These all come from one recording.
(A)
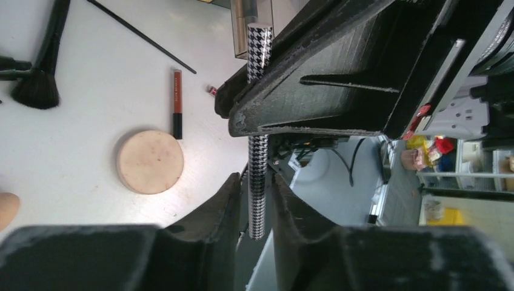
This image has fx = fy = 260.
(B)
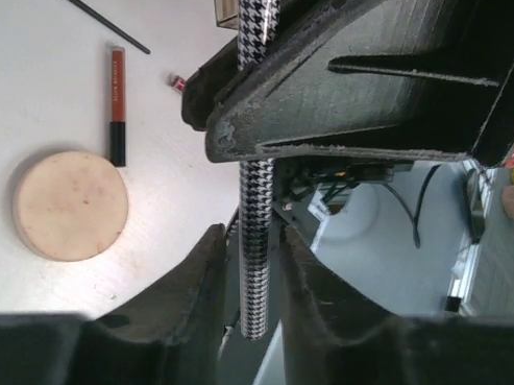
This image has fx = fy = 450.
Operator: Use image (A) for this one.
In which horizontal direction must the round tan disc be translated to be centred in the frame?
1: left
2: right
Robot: 2
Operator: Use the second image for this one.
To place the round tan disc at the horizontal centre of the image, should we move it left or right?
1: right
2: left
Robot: 1
